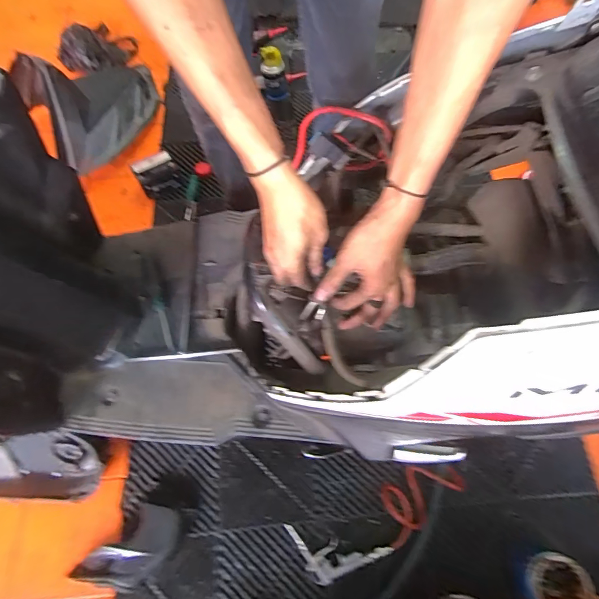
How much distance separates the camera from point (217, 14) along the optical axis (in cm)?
29.1

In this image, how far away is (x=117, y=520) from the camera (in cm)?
78.6

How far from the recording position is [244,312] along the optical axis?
0.68m

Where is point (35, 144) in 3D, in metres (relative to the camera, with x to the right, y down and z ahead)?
(-0.367, -0.217, 0.522)

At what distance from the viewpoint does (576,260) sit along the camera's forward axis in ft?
1.13

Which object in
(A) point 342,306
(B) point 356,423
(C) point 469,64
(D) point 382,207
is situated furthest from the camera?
(B) point 356,423

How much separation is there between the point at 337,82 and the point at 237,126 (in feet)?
1.09

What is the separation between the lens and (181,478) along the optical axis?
0.82m

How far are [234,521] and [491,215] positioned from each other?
2.416ft

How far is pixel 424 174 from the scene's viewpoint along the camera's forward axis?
0.34m

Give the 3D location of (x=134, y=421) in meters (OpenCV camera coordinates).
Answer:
(-0.264, 0.194, 0.626)

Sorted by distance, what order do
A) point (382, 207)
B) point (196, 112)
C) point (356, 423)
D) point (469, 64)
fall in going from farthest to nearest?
point (196, 112) → point (356, 423) → point (382, 207) → point (469, 64)

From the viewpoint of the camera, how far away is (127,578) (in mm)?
728

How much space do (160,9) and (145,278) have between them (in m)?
0.48

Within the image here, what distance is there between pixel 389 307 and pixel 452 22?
295mm

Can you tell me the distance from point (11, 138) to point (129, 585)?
0.77 metres

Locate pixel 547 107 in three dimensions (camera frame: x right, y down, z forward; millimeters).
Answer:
(254, -198, 368)

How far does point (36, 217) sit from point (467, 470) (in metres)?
0.95

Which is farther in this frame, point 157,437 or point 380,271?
point 157,437

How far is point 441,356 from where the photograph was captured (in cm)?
30.6

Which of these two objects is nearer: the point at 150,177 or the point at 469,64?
the point at 469,64

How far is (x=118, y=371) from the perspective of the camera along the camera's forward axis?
659 millimetres

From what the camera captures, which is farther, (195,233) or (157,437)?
(195,233)
